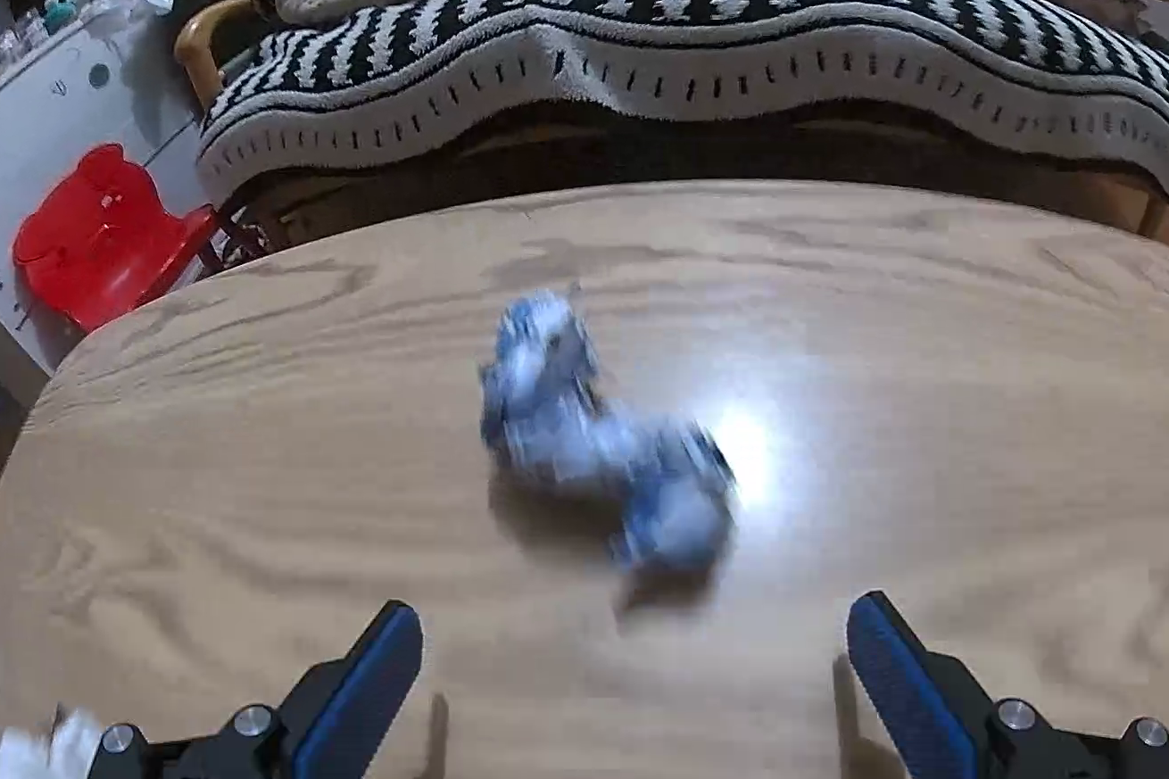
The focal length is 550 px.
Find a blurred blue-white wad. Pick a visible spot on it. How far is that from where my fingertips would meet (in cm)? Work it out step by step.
Where the fingertips would meet: pixel (641, 605), depth ≈ 12.9 cm
Blurred blue-white wad: pixel (600, 451), depth ≈ 11.7 cm
Ahead = object depth - fingertip depth = 11.7 - 12.9 = -1.2 cm
Right of the fingertips ≈ -0.9 cm
Down from the fingertips ≈ -3.7 cm
Distance = √(ahead² + right² + down²) = √((-1.2)² + (-0.9)² + (-3.7)²) = 4.0 cm
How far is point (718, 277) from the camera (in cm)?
17.5
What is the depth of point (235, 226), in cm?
66.1
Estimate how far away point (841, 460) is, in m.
0.134
